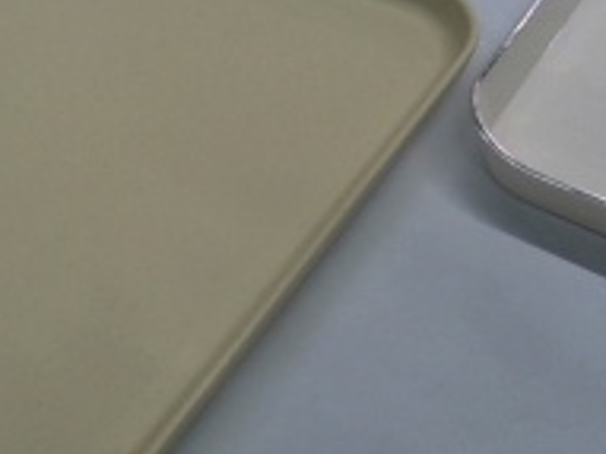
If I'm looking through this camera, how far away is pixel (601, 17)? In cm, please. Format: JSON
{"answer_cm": 25.9}
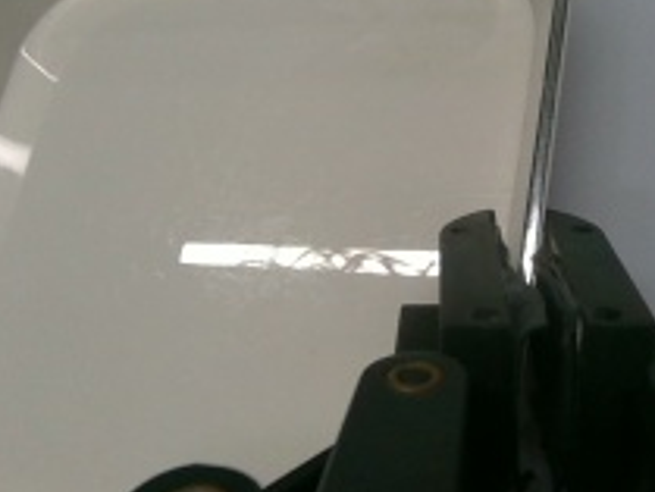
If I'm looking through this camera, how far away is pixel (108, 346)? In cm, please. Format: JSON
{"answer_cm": 13.8}
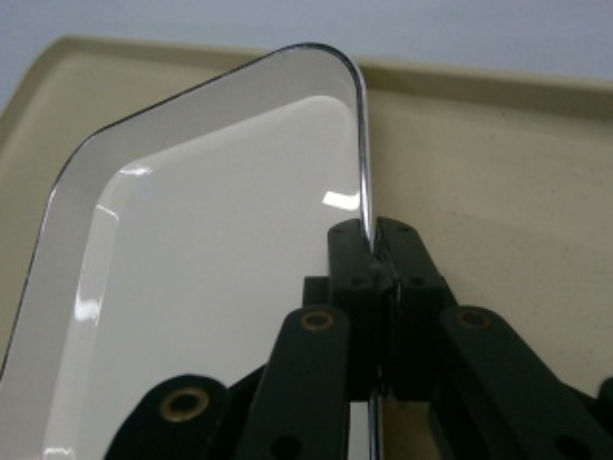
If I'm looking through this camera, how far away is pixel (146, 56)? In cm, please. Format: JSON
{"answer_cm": 21.5}
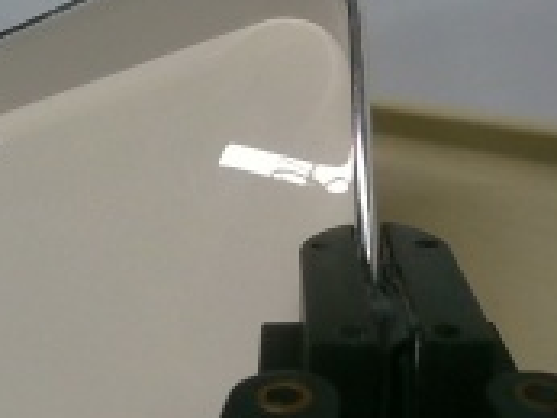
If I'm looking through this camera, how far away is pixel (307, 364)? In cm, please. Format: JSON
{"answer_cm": 7.6}
